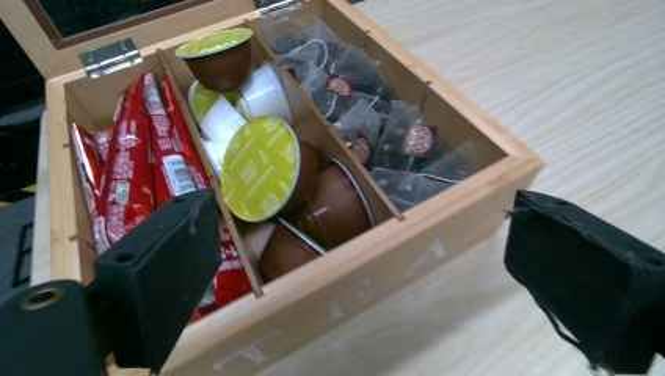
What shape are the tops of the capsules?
The tops of the capsules are round.

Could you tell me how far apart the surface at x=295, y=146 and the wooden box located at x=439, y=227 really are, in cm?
8 centimetres.

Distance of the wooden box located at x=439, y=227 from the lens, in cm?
16 centimetres.

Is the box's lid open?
Yes, it is.

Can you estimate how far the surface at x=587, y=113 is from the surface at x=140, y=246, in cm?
34 centimetres.

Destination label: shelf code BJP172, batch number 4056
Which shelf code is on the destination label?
The shelf code on the label is BJP172.

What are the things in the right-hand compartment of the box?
Tea bags

